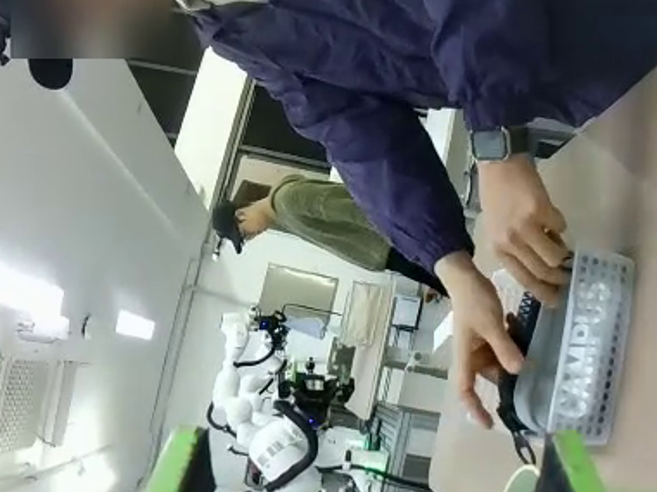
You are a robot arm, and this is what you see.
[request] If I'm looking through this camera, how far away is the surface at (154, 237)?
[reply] 4765 mm.
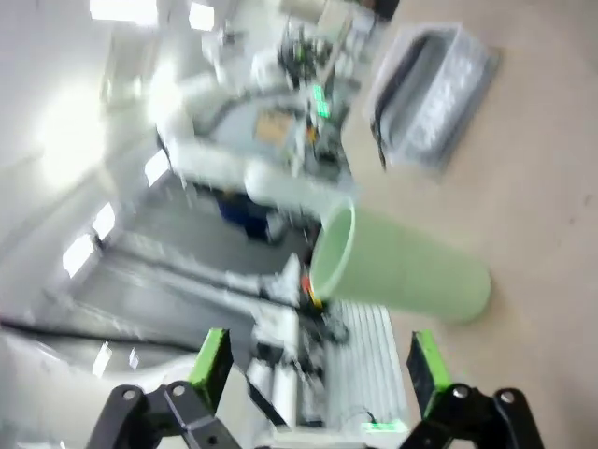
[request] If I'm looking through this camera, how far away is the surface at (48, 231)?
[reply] 2141 mm.
